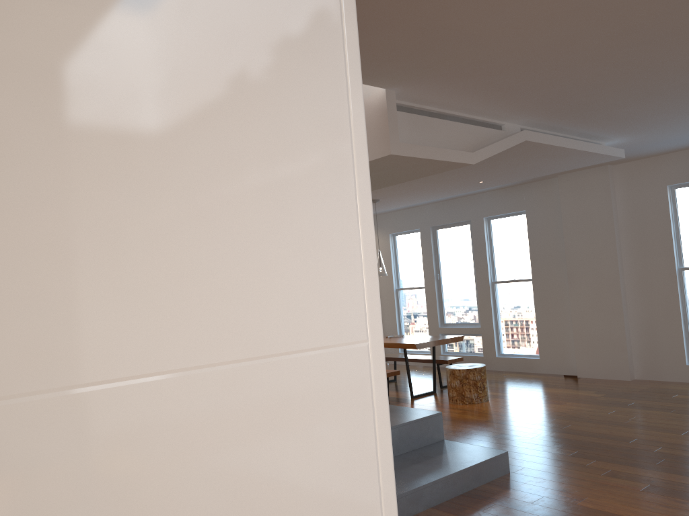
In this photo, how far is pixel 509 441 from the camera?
509cm

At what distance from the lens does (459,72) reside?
3.75 meters

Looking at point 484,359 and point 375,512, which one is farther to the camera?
point 484,359

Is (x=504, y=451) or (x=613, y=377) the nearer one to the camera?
(x=504, y=451)

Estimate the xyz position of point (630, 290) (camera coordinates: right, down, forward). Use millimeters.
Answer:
(3574, 407, 7450)

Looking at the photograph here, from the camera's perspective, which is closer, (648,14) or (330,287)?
(330,287)

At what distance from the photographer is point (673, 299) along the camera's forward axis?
7.07m

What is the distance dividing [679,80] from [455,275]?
565 cm

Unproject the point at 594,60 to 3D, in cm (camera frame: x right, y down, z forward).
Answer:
(156, -123, 373)

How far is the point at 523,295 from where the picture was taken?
28.6ft

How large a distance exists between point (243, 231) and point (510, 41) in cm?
301

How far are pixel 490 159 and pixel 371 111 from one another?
2006 millimetres

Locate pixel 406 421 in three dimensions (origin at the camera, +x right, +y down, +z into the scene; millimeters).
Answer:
(471, 1240, 4516)

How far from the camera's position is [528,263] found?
342 inches

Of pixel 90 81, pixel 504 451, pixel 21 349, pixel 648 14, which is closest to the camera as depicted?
pixel 21 349

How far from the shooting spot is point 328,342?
2.71ft

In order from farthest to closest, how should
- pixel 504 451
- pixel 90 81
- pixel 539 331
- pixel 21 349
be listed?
pixel 539 331 → pixel 504 451 → pixel 90 81 → pixel 21 349

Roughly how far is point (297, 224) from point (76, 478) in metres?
0.40

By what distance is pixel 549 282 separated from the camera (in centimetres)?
831

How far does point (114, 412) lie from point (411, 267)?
9.93 meters

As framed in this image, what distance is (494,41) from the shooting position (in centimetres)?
330

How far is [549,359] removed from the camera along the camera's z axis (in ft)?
27.4

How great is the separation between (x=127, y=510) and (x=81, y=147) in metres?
0.39
